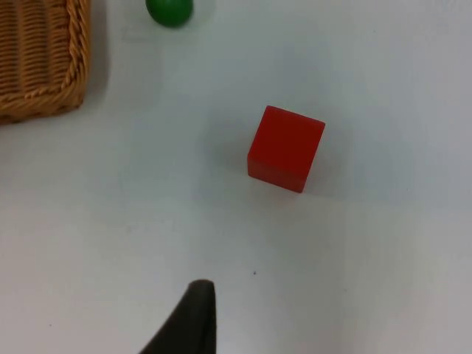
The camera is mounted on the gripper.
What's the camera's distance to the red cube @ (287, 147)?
13.5 inches
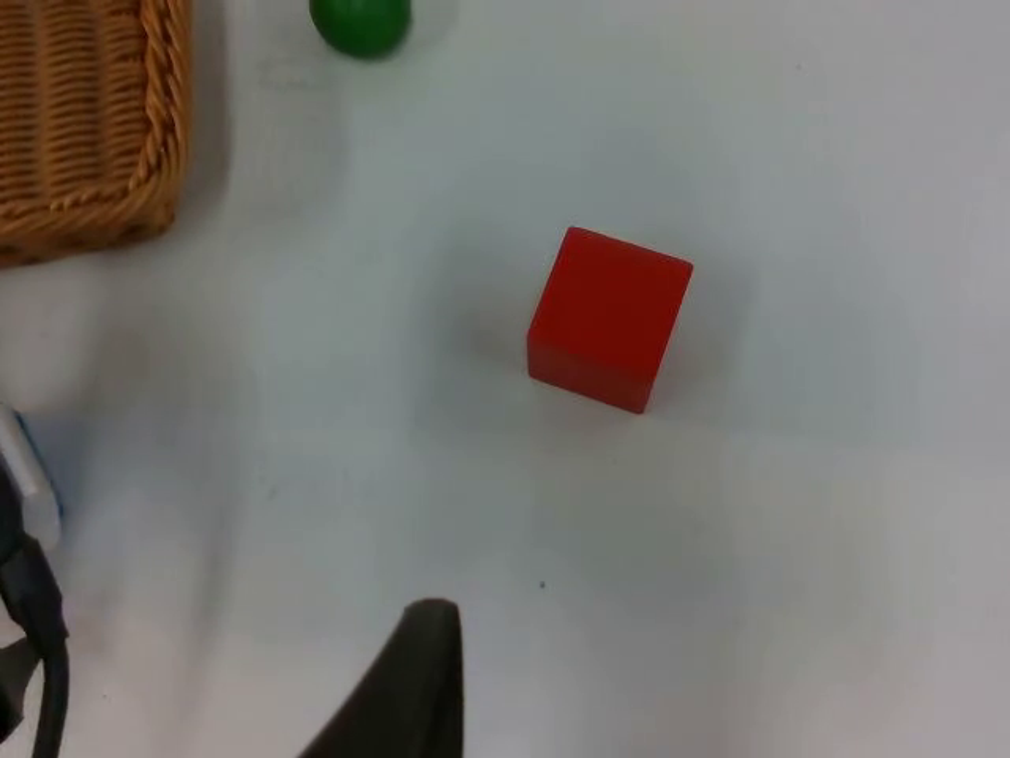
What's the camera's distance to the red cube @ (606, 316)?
13.6 inches
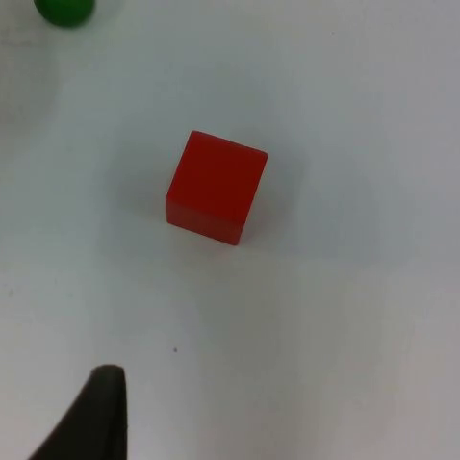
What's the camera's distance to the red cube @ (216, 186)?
13.4 inches
